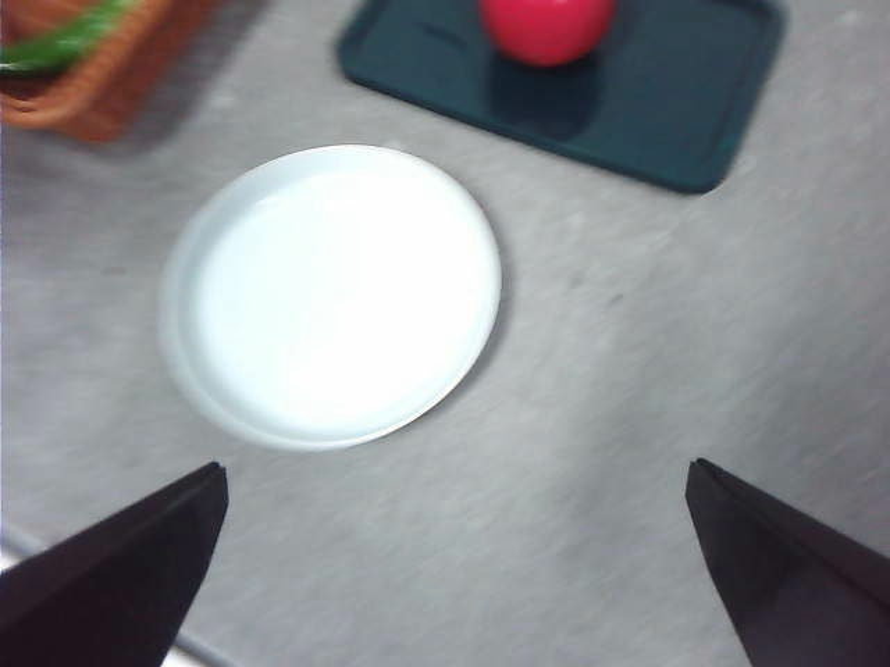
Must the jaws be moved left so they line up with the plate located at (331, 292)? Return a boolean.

True

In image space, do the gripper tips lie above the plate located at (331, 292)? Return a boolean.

False.

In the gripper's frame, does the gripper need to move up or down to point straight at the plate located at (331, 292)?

Down.

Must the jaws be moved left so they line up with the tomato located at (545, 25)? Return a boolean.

False

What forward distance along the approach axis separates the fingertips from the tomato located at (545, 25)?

29.3 cm.

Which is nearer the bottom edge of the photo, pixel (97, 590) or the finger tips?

Pixel (97, 590).

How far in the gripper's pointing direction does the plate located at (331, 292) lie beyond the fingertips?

24.1 cm.

